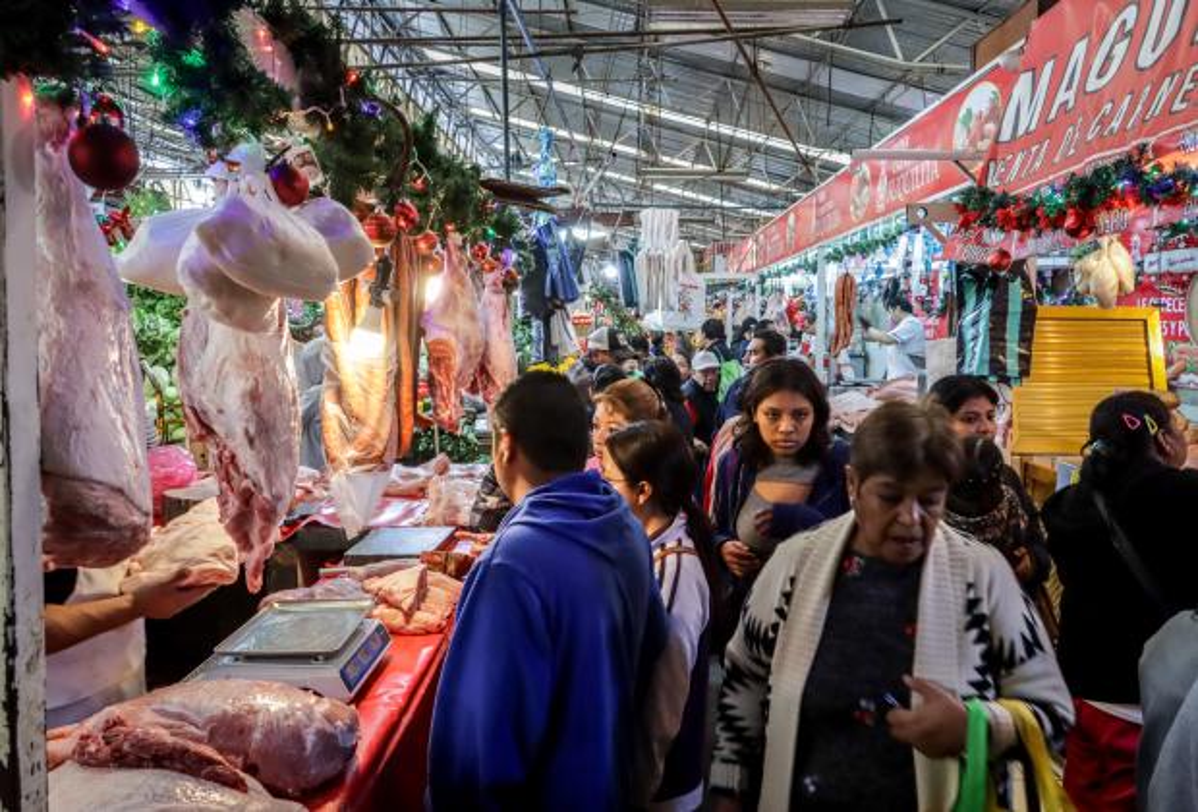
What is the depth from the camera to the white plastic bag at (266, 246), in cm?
170.2
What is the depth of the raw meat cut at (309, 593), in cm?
296.9
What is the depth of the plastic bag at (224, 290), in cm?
173.8
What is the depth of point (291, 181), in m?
2.025
